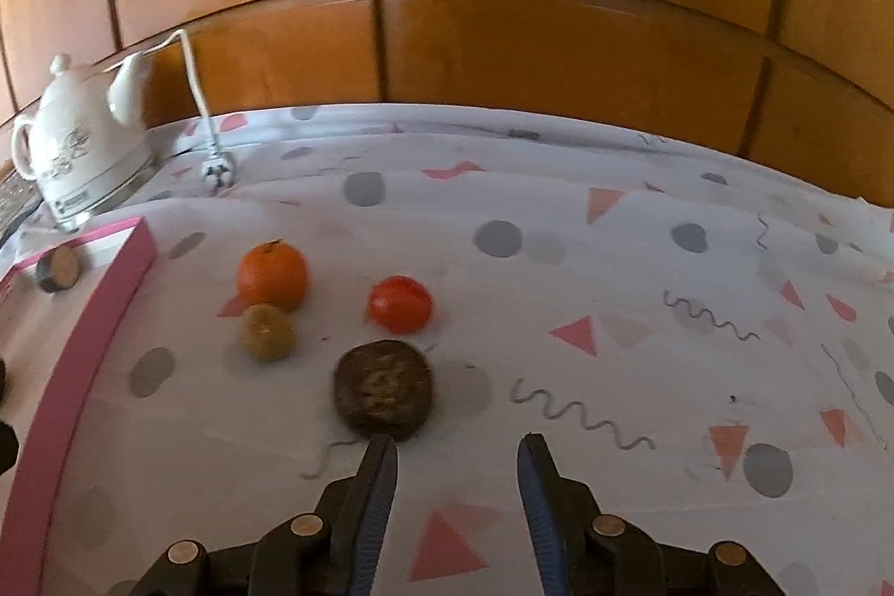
In a y-up frame laid over the photo, is the y component of the offset vector from the cut dark stub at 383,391 toward the small red tomato-like fruit at 398,301 positive or negative? positive
A caption banner slides in from one edge of the photo. From which edge, bottom or top, must it come to cover the cut dark stub before the small red tomato-like fruit at 398,301? bottom
